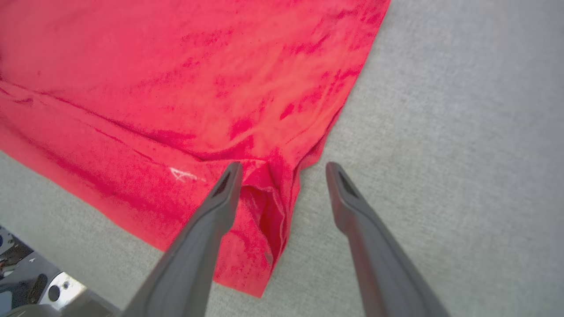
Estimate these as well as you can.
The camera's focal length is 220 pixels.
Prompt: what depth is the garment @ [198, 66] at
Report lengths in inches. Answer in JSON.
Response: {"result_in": 6.3}

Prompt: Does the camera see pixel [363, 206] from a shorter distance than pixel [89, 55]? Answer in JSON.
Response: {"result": true}

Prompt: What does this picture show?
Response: It shows a gripper's two dark fingers over a crumpled red cloth on a grey surface.

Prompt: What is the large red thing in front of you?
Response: It is a piece of soft red cloth, possibly a garment, lying with some folds in it.

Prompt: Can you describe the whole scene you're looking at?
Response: A piece of red fabric lies partly folded on a plain grey surface, filling much of the upper left of the view. Two dark gripper fingers reach in from the bottom, on either side of a folded corner of the cloth. At the lower left edge there is a bit of dark and pale equipment.

